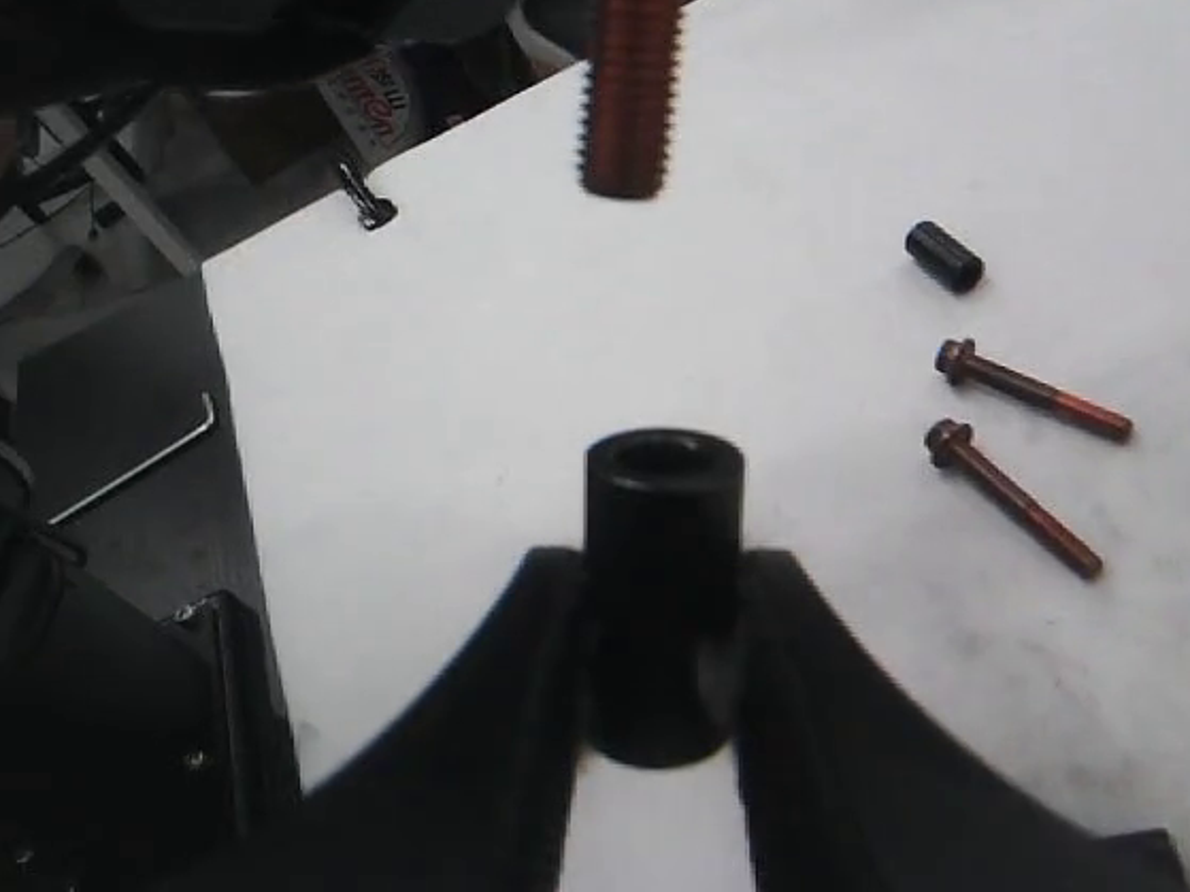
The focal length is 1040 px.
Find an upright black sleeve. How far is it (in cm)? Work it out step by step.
Position in the image: (665, 511)
Edge pixels: (657, 767), (666, 429)
Size in the image = √((666 − 657)² + (767 − 429)²) = 338 px
True size ≈ 3.6 cm
Depth = focal length × true size / size in the image = 1040 × 3.6 / 338 = 11.1 cm
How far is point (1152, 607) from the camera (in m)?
0.340
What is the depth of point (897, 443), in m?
0.411
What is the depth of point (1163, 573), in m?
0.346
